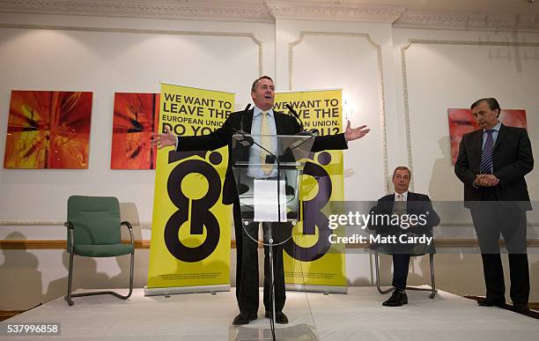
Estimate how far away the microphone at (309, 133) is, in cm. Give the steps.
Edges: (297, 133), (318, 134)
True span across the line of sight ≈ 11.1 cm
Span in pixels = √((318 - 297)² + (134 - 133)²) = 21 px
Focal length ≈ 370 px
Distance from the camera = focal length × true span / span in pixels = 370 × 11.1 / 21 = 195.6 cm
